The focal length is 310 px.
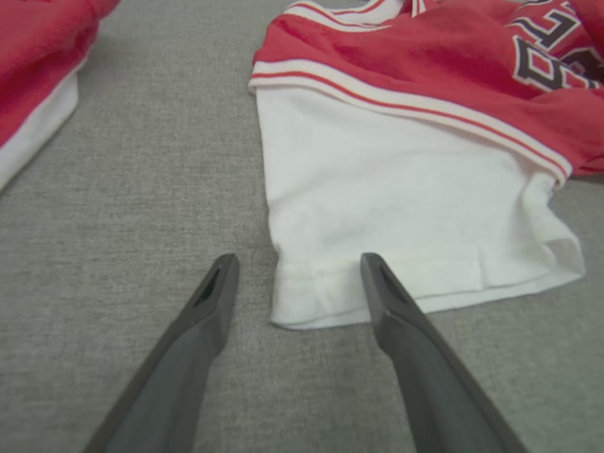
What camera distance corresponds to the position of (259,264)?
0.340ft

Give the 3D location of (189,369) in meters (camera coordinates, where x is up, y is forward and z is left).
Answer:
(-0.032, 0.067, 0.025)

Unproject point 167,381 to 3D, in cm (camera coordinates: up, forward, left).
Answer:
(-3.2, 6.2, 2.8)

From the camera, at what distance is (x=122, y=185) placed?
0.358 ft

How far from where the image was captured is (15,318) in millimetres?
81

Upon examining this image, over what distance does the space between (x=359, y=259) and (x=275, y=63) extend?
0.11 meters

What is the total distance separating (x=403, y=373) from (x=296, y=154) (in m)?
0.09

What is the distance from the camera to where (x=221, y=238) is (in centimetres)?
10.5

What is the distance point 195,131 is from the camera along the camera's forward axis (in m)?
0.13

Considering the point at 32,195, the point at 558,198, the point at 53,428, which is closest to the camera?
the point at 53,428

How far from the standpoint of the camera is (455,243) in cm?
11.8

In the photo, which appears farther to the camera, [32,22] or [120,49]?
[120,49]

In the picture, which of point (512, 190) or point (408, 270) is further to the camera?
point (512, 190)

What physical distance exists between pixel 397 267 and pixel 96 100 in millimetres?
140

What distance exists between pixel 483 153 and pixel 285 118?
0.09 m

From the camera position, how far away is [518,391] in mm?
99

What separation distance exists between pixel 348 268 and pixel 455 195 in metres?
0.06

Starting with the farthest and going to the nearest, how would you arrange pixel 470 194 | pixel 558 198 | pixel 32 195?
pixel 558 198, pixel 470 194, pixel 32 195

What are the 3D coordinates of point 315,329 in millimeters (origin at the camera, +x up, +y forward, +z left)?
(-33, 96, -4)

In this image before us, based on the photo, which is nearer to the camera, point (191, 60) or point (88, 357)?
point (88, 357)

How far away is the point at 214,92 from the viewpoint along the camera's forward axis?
0.15 meters

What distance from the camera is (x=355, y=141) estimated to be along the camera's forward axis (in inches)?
5.50
